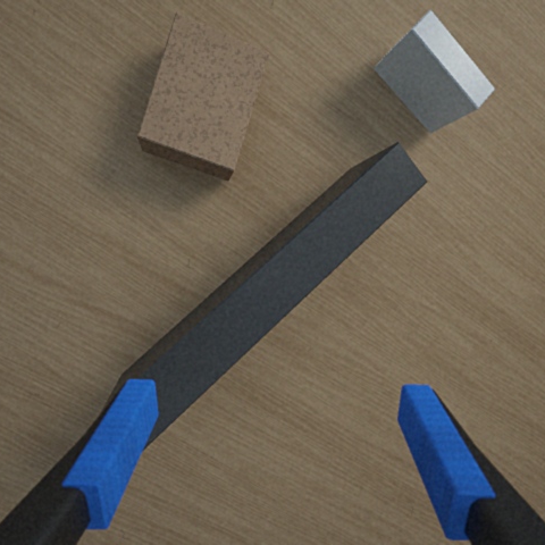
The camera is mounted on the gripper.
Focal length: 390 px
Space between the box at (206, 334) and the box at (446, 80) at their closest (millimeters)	65 mm
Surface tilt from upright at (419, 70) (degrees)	0°
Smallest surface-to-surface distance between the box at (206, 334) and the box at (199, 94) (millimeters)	48 mm
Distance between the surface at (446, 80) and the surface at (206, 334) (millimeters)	213 mm
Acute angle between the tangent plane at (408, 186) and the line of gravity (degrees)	90°
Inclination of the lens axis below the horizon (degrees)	77°
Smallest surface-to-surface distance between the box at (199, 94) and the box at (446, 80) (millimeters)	84 mm
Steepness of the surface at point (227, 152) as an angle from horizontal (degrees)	0°
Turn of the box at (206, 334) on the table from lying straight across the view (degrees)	42°
